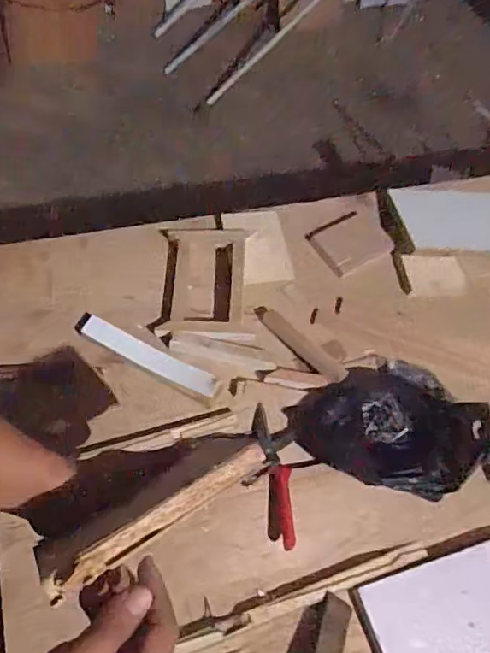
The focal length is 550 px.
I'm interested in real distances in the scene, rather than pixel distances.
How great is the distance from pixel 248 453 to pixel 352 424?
347mm

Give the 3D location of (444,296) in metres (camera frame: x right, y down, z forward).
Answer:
(0.291, -0.046, 0.851)

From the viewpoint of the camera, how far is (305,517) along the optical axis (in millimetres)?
676

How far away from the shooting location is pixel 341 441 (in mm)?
727

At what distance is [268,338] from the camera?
0.780m

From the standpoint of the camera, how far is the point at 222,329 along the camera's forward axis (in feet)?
2.500

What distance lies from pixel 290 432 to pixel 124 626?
41.3 centimetres

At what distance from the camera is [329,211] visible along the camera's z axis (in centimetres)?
88.8

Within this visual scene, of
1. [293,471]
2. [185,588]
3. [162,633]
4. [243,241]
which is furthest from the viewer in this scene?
[243,241]

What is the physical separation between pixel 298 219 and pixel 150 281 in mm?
260

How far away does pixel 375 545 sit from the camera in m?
0.669

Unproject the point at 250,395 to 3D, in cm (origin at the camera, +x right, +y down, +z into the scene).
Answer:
(0.5, 9.2, 74.4)

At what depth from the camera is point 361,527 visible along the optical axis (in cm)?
67.6

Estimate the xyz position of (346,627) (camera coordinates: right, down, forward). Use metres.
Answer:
(0.109, 0.334, 0.633)

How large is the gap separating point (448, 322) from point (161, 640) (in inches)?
24.65

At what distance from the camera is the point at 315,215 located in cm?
88.7

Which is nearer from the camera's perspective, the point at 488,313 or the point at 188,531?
the point at 188,531

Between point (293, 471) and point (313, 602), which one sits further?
point (293, 471)

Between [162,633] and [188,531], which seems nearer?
[162,633]

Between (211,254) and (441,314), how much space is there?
34.7 centimetres

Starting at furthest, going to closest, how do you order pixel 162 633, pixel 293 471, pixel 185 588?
pixel 293 471 → pixel 185 588 → pixel 162 633

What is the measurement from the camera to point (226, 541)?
0.646 meters

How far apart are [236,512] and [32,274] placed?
0.421 metres
